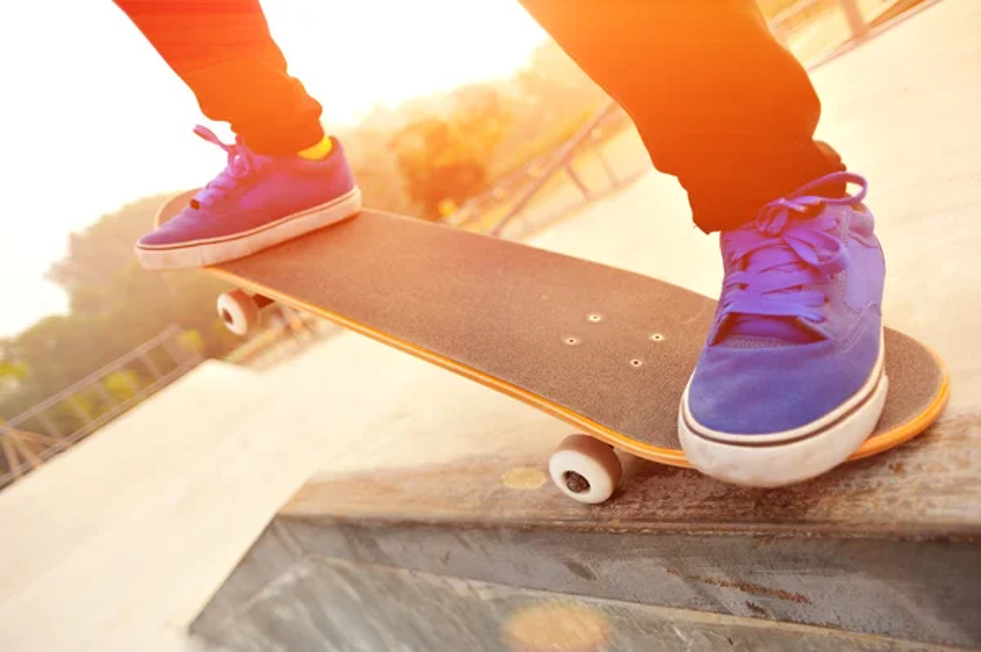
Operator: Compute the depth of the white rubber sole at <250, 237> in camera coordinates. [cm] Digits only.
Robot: 73.4
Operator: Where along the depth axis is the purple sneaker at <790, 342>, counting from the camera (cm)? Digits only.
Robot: 39.8
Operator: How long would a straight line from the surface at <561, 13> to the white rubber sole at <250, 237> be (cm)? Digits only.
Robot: 46.8
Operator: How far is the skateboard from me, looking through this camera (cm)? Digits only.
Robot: 58.4
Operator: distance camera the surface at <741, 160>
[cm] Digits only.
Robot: 40.6
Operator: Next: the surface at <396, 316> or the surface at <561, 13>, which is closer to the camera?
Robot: surface at <561, 13>
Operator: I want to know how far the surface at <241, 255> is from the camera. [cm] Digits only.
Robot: 73.7
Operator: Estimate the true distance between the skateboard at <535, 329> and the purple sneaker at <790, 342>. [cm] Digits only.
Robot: 23.3
